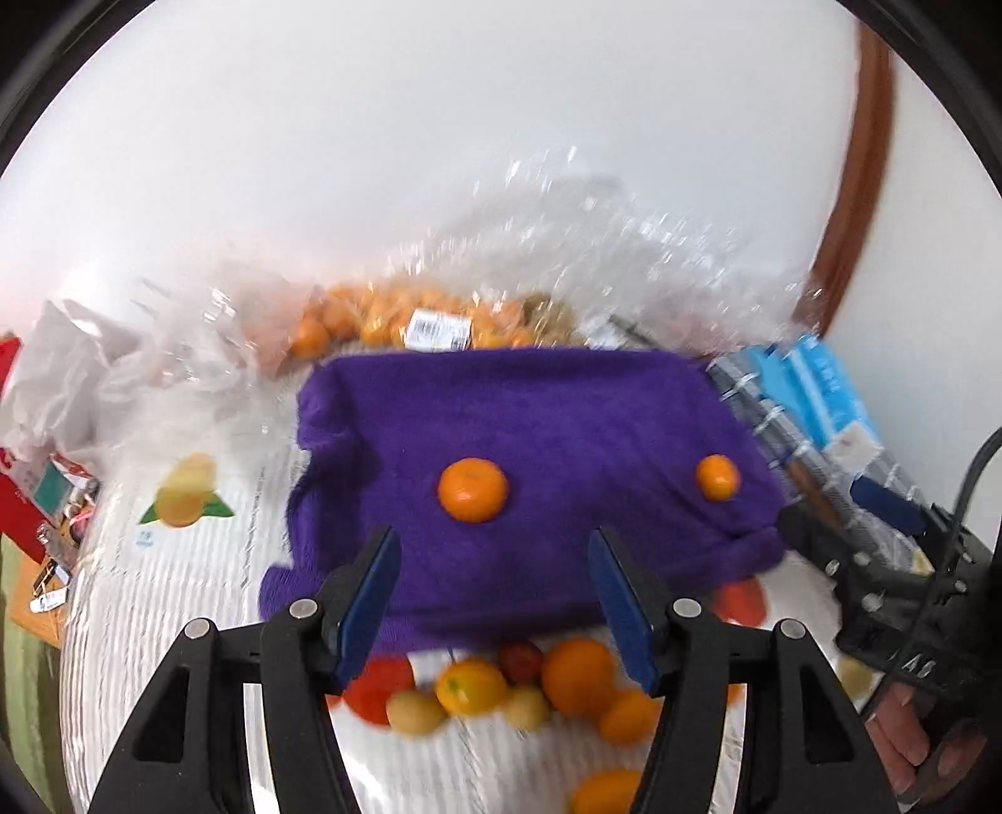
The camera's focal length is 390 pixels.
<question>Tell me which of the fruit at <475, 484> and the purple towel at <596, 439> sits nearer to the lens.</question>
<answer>Looks like the fruit.</answer>
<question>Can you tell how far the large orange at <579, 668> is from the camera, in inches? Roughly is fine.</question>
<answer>Depth: 6 inches.</answer>
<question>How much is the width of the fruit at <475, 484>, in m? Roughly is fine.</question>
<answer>About 0.04 meters.</answer>
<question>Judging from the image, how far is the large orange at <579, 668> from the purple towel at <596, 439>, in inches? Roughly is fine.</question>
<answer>approx 7 inches</answer>
